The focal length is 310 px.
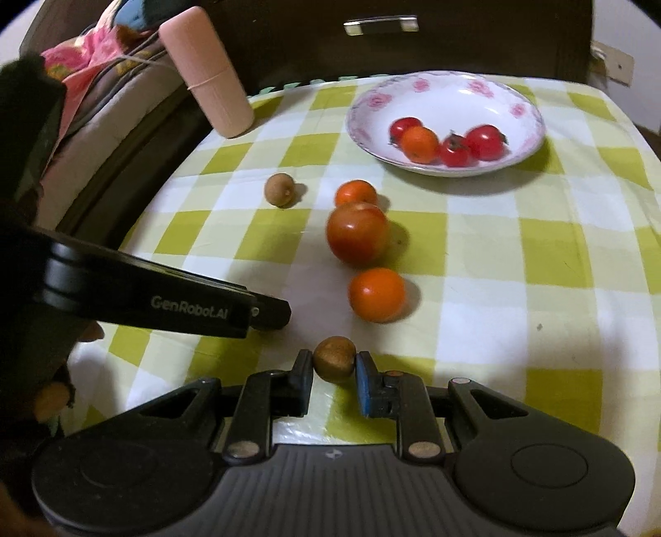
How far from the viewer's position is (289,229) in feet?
0.82

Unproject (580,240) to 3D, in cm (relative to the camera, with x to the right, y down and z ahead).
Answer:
(18.4, -3.4, 17.2)

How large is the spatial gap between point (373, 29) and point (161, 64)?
11.41 inches

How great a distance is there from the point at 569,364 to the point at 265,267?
227 millimetres

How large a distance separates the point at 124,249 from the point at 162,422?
32.3 centimetres

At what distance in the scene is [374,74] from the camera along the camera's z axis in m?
0.35

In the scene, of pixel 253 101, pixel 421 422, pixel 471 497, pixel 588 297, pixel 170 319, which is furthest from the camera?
pixel 253 101

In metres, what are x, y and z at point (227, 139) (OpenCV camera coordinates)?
(-0.141, -0.196, 0.360)

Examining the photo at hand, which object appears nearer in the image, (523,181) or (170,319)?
(170,319)

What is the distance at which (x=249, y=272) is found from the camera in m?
0.24

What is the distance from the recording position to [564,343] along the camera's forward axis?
14.8cm

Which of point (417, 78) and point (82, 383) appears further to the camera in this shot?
point (417, 78)

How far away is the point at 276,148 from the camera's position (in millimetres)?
317

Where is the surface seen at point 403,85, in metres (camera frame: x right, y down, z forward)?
(0.077, -0.221, 0.279)

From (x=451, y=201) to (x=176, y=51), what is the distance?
333 millimetres

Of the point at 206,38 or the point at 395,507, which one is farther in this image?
the point at 206,38

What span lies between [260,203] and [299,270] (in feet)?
0.30

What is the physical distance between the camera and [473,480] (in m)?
0.04

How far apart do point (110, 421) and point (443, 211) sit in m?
0.23

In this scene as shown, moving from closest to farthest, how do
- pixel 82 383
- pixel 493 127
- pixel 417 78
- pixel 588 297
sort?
pixel 588 297
pixel 493 127
pixel 82 383
pixel 417 78

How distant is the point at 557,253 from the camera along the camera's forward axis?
0.576 feet

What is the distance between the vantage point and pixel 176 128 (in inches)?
14.52

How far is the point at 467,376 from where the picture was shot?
160 millimetres
